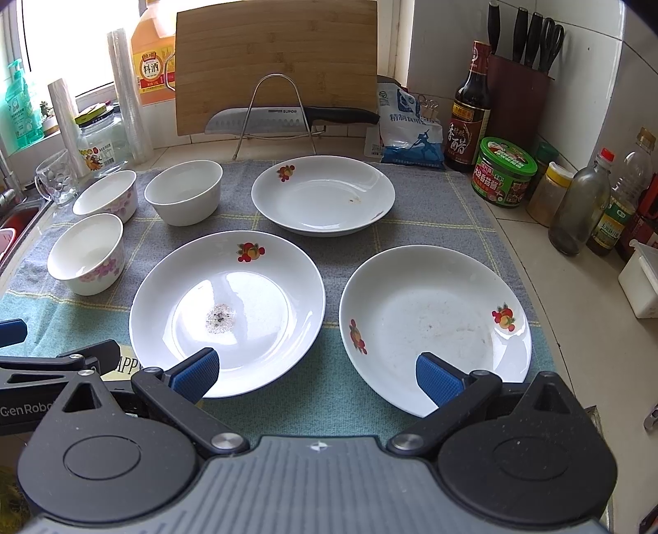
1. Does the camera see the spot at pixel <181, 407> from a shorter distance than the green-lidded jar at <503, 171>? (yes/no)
yes
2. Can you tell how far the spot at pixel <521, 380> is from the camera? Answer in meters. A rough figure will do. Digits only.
0.20
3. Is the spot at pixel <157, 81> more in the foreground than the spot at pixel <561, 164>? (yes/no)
no
